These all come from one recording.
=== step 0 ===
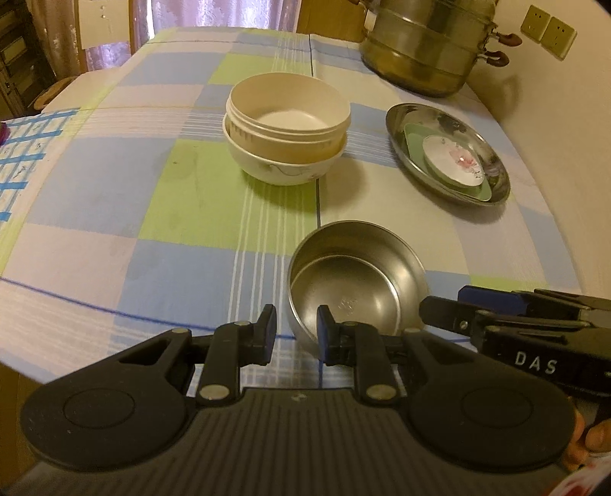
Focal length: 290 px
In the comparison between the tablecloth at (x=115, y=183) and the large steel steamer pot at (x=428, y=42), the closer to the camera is the tablecloth.
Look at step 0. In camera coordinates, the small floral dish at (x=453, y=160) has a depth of 38 cm.
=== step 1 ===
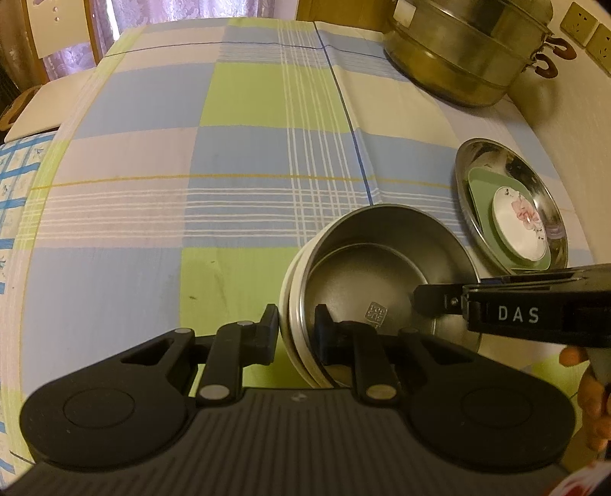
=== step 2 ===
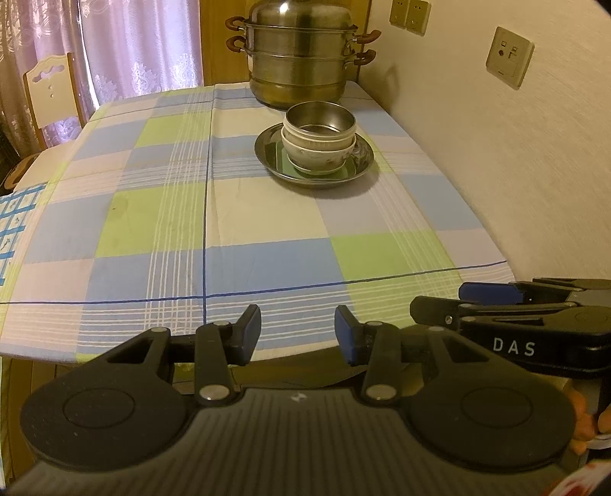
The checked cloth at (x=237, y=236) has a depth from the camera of 40 cm.
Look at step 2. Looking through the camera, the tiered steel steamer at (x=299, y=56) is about 54 cm away.
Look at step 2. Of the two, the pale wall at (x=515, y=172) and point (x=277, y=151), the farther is point (x=277, y=151).
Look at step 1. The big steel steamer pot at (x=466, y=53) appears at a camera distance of 29 cm.
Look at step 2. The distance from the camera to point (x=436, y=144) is 55 cm.
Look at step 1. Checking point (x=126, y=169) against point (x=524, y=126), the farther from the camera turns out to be point (x=524, y=126).
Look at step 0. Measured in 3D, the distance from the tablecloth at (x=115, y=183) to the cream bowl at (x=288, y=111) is 22 cm.
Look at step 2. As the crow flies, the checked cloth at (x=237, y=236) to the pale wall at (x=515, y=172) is 46 cm.
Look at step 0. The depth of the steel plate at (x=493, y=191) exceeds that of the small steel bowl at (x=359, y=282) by 9 cm.
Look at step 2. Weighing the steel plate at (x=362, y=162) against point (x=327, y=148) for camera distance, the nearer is point (x=327, y=148).
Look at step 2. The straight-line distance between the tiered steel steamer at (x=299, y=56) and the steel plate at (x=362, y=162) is 30 cm.
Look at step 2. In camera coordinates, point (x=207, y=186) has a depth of 46 cm.
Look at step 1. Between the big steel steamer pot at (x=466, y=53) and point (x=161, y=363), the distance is 48 cm.
